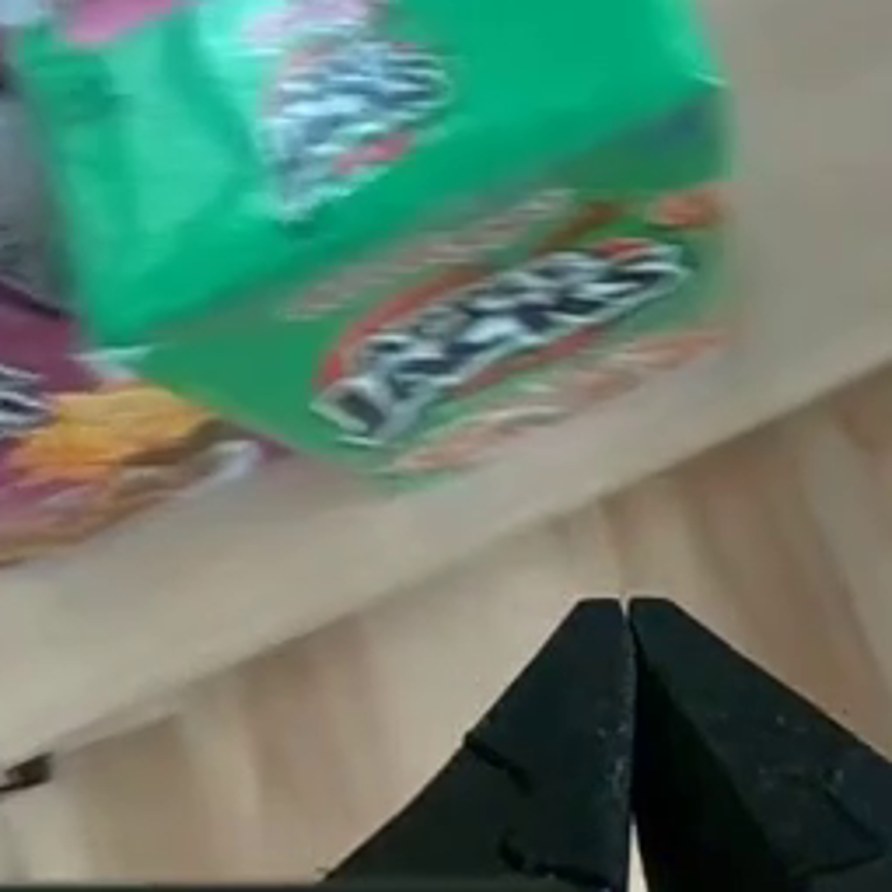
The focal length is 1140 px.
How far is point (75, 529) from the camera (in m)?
0.241
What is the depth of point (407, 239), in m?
0.124
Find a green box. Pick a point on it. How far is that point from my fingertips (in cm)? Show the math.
Where the fingertips would meet: at (640, 643), depth ≈ 10.9 cm
Green box: at (379, 117), depth ≈ 11.5 cm
Forward = object depth - fingertip depth = 11.5 - 10.9 = 0.6 cm
Right of the fingertips ≈ -2.6 cm
Down from the fingertips ≈ -5.2 cm
Total distance = √(forward² + right² + down²) = √(0.6² + (-2.6)² + (-5.2)²) = 5.8 cm
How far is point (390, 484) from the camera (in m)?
0.223
